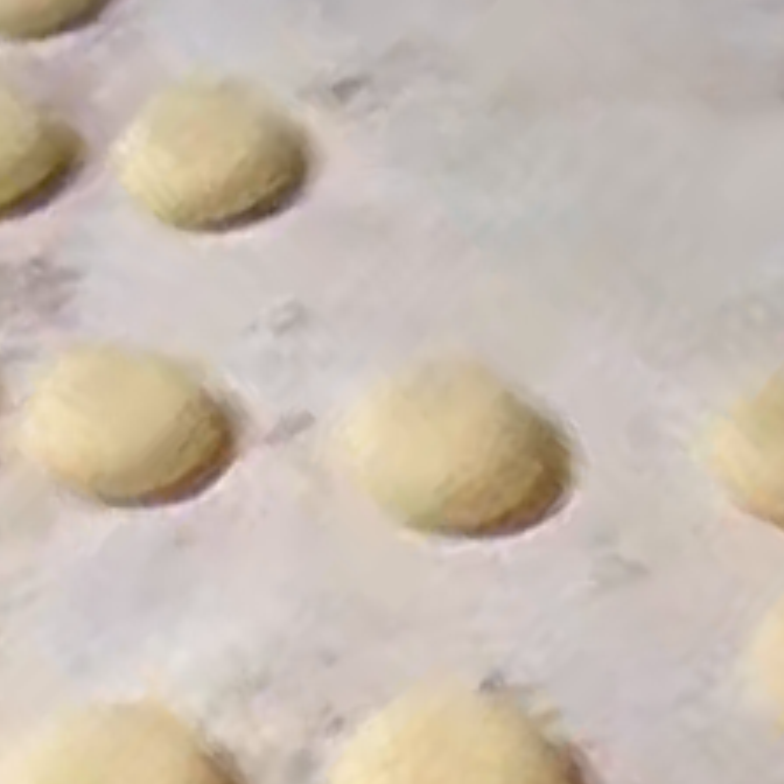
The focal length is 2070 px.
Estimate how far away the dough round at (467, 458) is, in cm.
48.1
